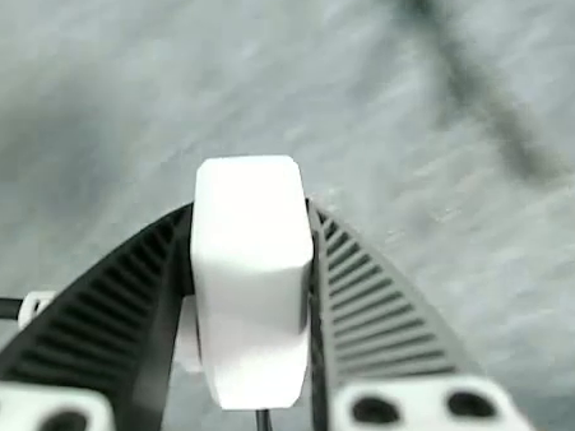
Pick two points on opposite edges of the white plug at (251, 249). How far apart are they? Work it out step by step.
Real size ~ 6.2 cm
Endpoints: (251, 156), (251, 409)
Apparent size = 409 - 156 = 253 px
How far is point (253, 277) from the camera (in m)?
0.113
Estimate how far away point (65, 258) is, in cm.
21.8
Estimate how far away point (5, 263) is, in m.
0.221
